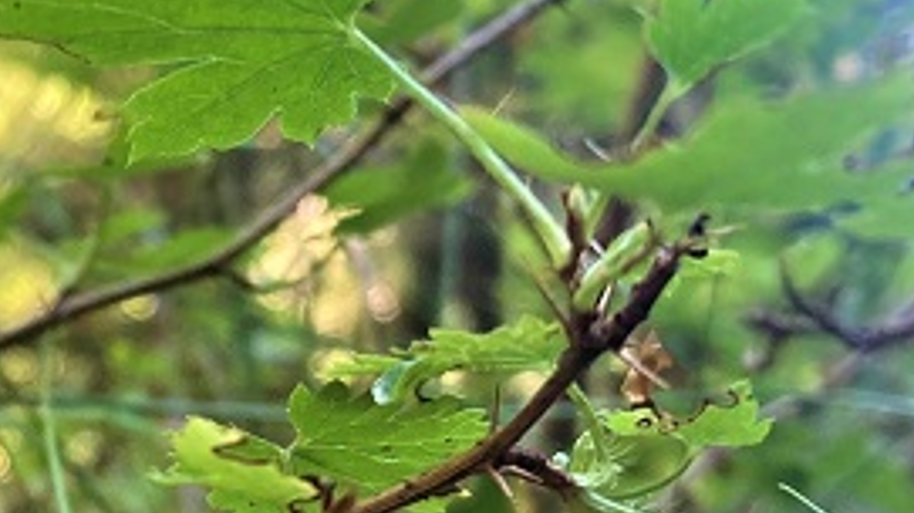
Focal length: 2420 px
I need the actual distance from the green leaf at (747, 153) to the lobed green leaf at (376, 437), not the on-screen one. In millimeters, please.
37 mm
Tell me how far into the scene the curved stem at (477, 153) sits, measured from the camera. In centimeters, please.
19.8 cm
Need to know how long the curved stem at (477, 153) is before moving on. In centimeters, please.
2.5 cm
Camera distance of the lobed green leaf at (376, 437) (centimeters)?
19.6 cm
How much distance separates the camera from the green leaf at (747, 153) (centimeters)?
18.2 cm
